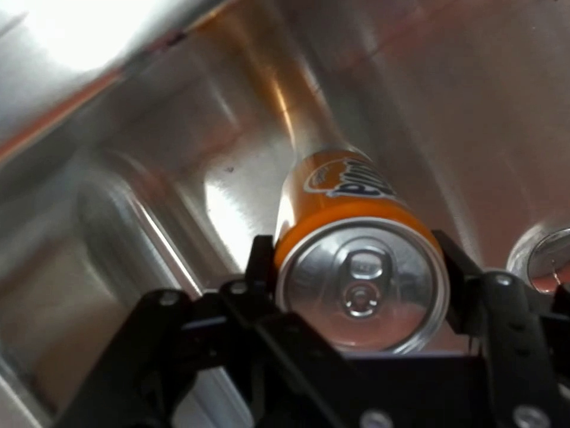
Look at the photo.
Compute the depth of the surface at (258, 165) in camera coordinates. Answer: Its depth is about 231 mm.
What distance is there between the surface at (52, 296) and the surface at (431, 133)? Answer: The distance is about 194 mm.
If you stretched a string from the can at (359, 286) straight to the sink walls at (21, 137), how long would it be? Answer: About 111 mm apart.
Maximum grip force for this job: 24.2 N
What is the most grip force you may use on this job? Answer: 24.2 N
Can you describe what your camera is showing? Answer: An orange soda can is held between black gripper fingers over a shiny metal sink.
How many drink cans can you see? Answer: One can.
